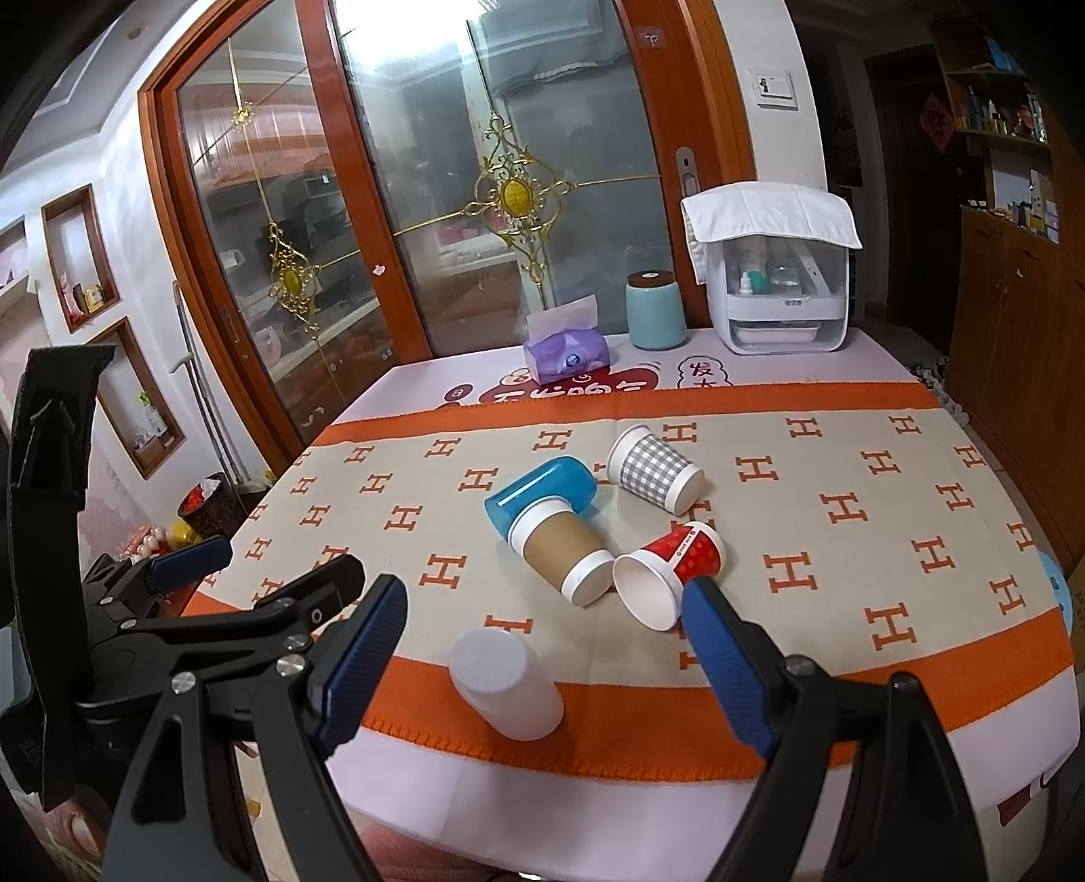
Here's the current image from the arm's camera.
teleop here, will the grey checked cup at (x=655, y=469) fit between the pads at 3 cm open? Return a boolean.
false
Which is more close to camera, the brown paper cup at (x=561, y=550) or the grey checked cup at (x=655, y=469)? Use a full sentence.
Between the brown paper cup at (x=561, y=550) and the grey checked cup at (x=655, y=469), the one closer to the camera is the brown paper cup.
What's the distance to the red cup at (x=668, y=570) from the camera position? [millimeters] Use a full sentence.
The red cup at (x=668, y=570) lies at roughly 291 mm from the camera.
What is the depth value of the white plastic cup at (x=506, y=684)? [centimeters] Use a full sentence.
The white plastic cup at (x=506, y=684) has a depth from the camera of 22.2 cm.
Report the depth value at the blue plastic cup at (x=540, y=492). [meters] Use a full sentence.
Measured from the camera, the blue plastic cup at (x=540, y=492) is 0.411 m away.
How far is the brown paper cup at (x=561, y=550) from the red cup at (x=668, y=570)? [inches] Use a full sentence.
The vector from the brown paper cup at (x=561, y=550) to the red cup at (x=668, y=570) has a length of 3.7 in.
